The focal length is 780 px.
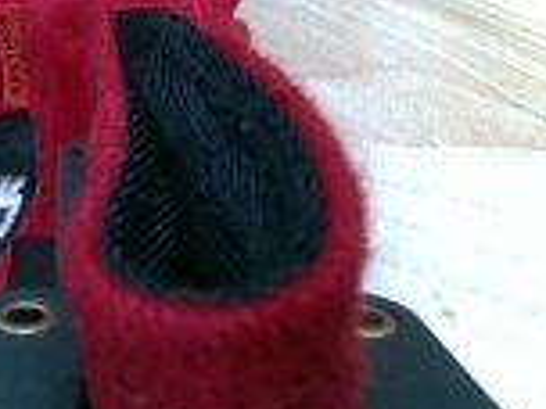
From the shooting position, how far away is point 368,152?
196mm

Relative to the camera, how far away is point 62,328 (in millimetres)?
79

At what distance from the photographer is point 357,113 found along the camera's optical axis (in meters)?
0.202

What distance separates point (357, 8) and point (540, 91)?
0.051m

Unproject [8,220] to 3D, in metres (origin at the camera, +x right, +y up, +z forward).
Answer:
(-0.060, -0.004, 0.172)

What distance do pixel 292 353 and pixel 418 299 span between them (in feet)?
0.410

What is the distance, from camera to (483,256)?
180mm

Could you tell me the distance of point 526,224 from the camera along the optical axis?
0.602 feet

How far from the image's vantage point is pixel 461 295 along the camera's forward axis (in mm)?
175

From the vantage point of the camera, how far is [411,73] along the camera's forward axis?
0.207 metres

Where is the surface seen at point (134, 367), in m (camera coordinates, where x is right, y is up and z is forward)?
(-0.009, -0.011, 0.053)

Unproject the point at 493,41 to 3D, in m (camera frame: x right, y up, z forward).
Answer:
(0.053, 0.041, 0.211)

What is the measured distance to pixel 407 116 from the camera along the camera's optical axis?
0.656 ft

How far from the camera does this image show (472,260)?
180 millimetres
